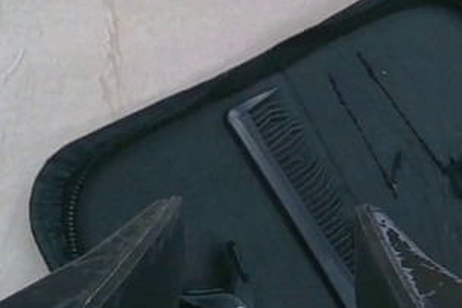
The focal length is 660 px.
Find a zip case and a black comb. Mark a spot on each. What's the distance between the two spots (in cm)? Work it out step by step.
Zip case: pixel (397, 113), depth ≈ 26.4 cm
Black comb: pixel (266, 120), depth ≈ 24.6 cm
Gap in the image plane ≈ 5.2 cm
Depth gap = 26.4 − 24.6 = 1.8 cm
Distance = √(gap in the image plane² + depth gap²) = √(5.2² + 1.8²) = 5.5 cm
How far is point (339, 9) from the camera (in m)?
0.276
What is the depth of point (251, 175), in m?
0.240
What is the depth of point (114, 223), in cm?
21.9
